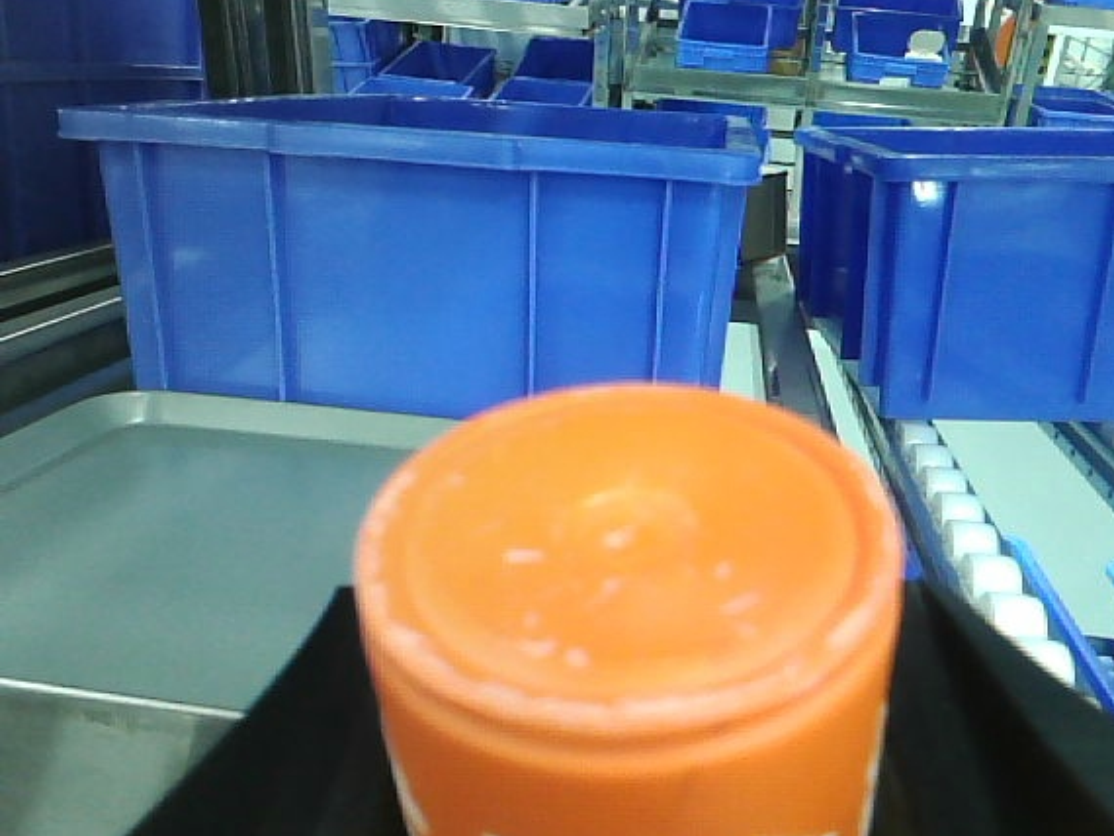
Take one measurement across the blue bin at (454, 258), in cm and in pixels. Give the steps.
Actual size: about 33.2 cm
Edges: (115, 241), (734, 273)
Apparent size = sqrt((734 - 115)^2 + (273 - 241)^2) = 620 px
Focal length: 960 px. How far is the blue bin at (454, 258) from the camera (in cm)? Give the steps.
Depth = focal length * actual size / apparent size = 960 * 33.2 / 620 = 51.4 cm
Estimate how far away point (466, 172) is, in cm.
48.4
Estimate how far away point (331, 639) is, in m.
0.108
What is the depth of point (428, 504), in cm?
8.7
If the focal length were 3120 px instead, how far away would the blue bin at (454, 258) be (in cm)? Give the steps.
Depth = focal length * actual size / apparent size = 3120 * 33.2 / 620 = 167.1 cm
